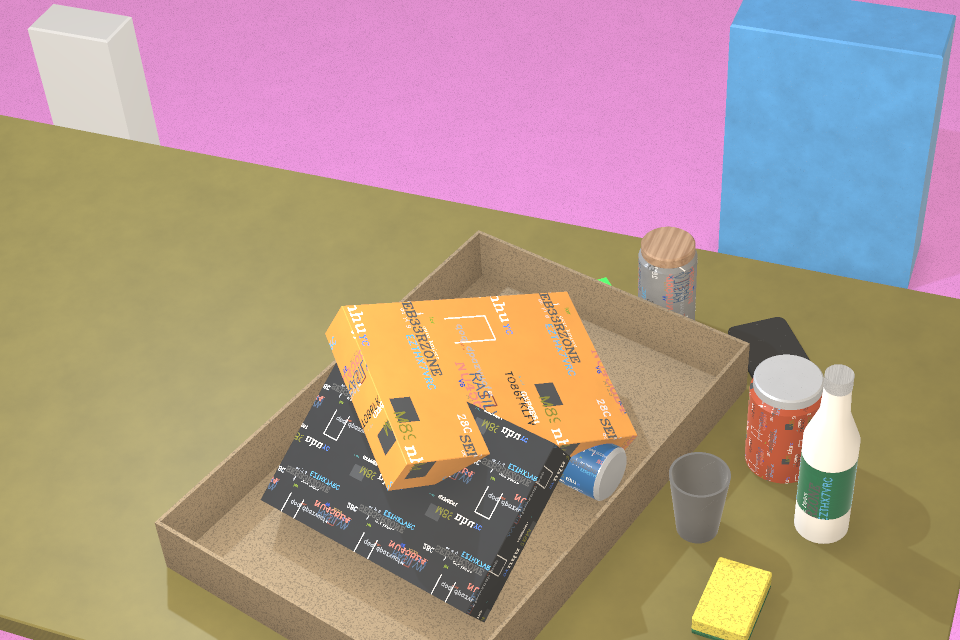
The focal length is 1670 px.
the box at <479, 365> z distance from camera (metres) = 1.86
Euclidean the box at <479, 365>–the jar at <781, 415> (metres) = 0.34
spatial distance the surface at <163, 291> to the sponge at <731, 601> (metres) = 0.90
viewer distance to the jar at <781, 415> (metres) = 1.84
